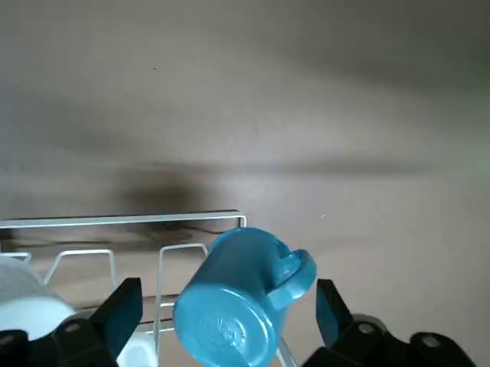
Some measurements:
- Tell me whether the blue cup seen at (238,306) is above or below the gripper axis in the wrist view, and how far.
- down: 0.015 m
- Is the blue cup seen at (238,306) left or right of the gripper, and by how much?
- right: 0.004 m
